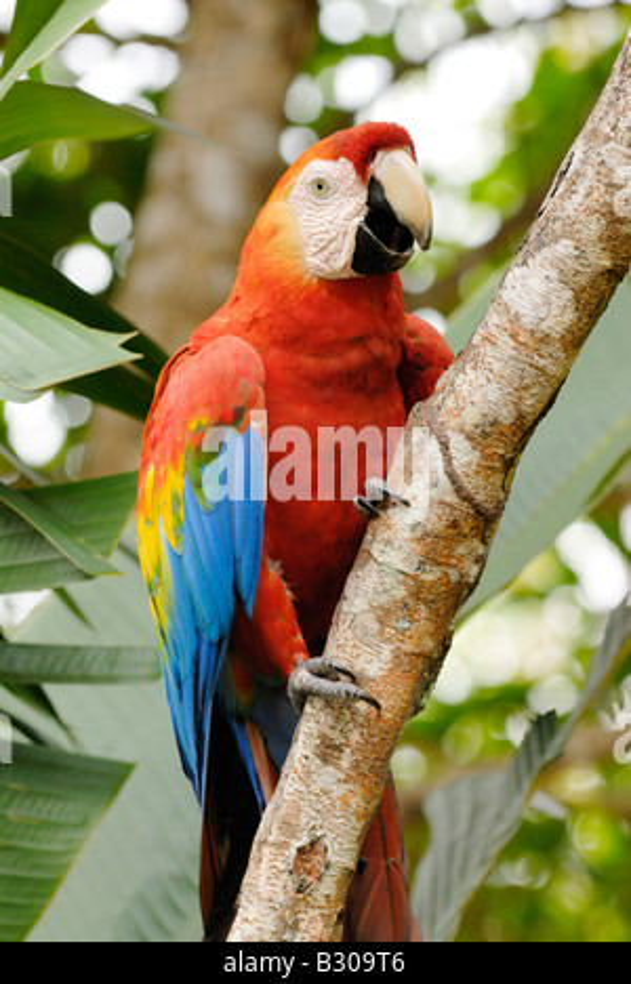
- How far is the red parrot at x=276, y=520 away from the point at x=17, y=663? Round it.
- around 8 inches
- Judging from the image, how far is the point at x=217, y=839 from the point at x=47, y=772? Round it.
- around 6 inches
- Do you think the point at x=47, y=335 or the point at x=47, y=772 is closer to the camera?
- the point at x=47, y=335
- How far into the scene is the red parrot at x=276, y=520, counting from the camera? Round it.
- around 41 inches
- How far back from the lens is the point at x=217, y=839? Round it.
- around 41 inches
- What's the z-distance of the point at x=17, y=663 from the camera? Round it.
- around 37 inches
